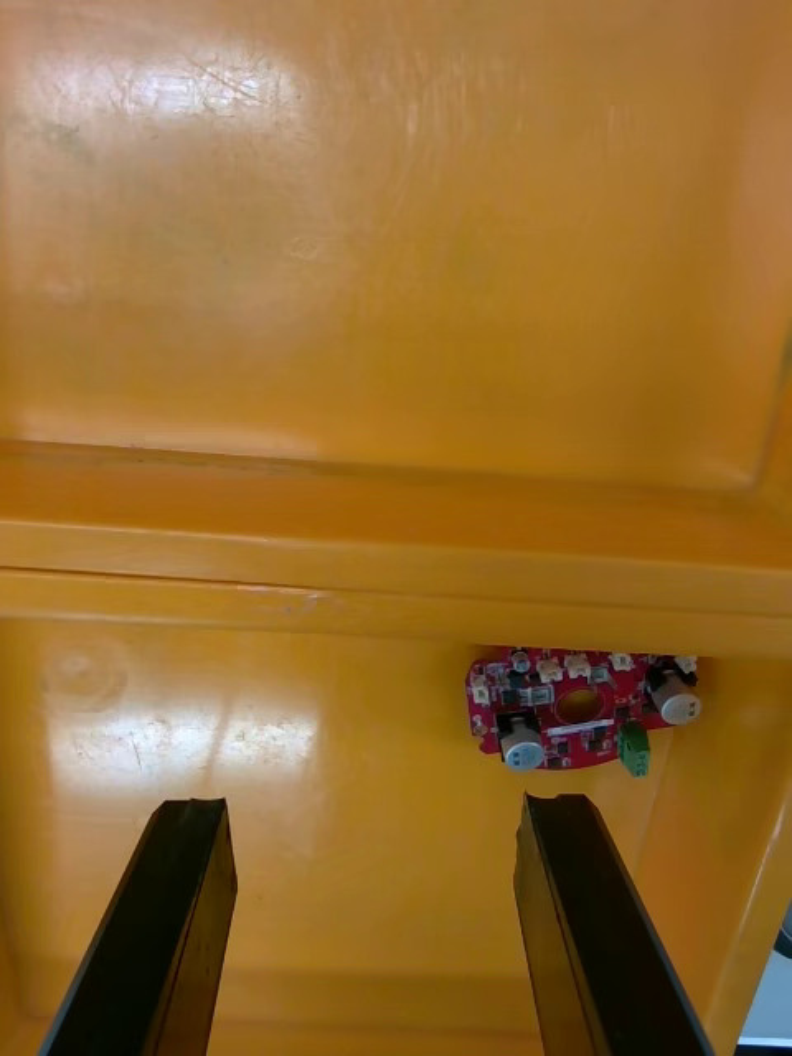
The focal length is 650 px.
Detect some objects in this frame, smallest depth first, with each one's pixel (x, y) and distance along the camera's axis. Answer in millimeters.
1. yellow plastic bin: [350, 350]; 226 mm
2. red circuit board: [578, 700]; 268 mm

